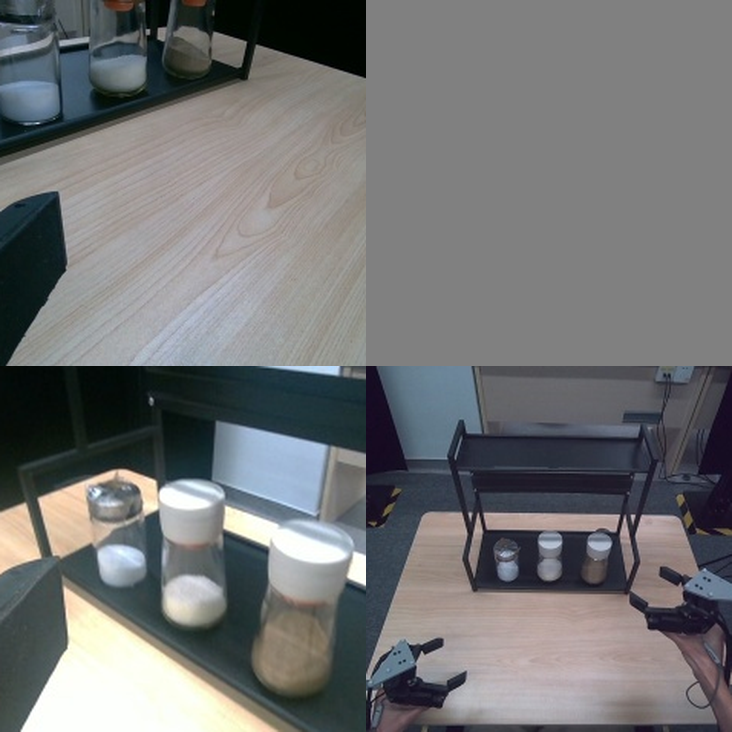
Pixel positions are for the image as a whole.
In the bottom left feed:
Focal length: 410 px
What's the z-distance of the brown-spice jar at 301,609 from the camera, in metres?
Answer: 0.284 metres
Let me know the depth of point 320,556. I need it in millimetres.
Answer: 263 millimetres
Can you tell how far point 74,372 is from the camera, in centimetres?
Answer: 43.2 centimetres
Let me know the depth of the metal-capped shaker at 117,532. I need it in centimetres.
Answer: 42.9 centimetres
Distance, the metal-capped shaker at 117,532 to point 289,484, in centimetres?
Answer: 153.5 centimetres
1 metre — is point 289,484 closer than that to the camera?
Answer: no
